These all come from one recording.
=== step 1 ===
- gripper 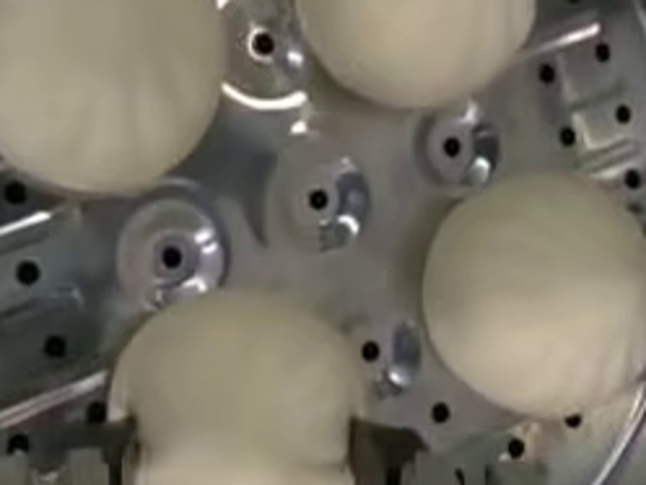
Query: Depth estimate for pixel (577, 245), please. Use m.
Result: 0.256
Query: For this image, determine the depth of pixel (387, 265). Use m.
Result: 0.282
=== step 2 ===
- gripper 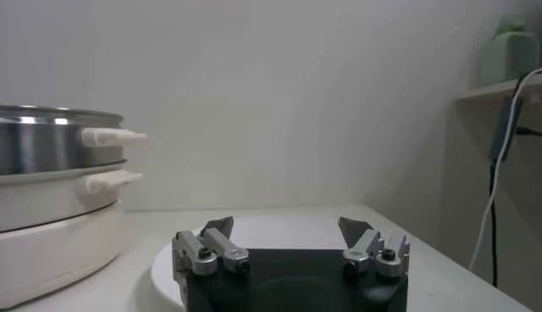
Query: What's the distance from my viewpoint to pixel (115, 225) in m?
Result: 0.414
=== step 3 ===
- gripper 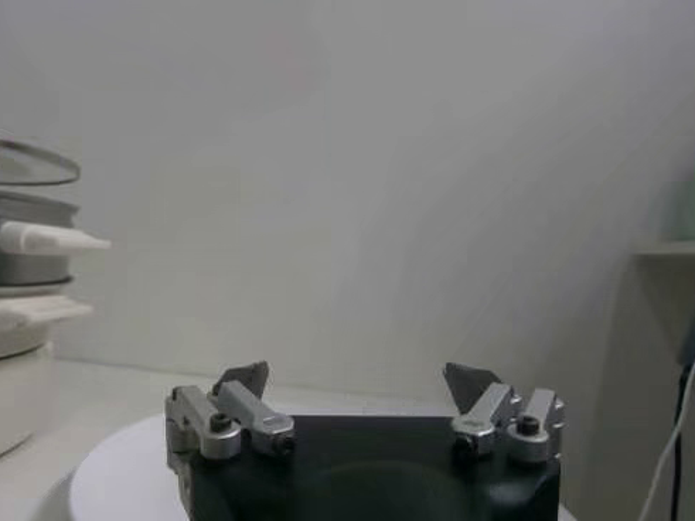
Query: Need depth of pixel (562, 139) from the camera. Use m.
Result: 0.783
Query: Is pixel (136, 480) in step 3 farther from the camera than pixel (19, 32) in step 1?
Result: Yep
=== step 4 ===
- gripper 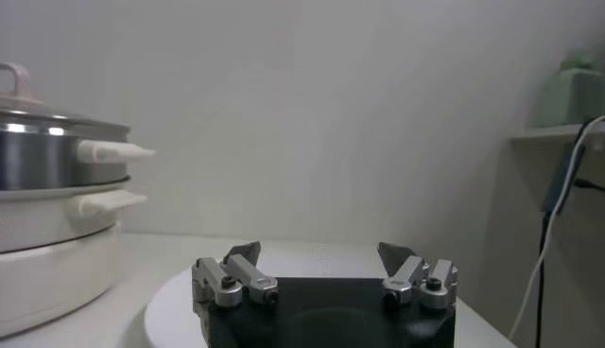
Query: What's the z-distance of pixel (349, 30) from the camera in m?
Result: 0.705
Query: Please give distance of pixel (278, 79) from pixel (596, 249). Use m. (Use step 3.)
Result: 0.604
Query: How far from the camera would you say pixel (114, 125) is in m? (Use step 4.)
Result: 0.383
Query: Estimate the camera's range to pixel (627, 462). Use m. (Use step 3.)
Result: 0.840
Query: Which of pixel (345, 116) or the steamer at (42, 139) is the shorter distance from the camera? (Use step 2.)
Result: steamer at (42, 139)
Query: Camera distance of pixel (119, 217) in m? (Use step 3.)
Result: 0.692
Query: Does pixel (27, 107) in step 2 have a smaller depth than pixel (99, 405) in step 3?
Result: Yep
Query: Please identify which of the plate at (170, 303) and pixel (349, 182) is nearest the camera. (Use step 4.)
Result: plate at (170, 303)
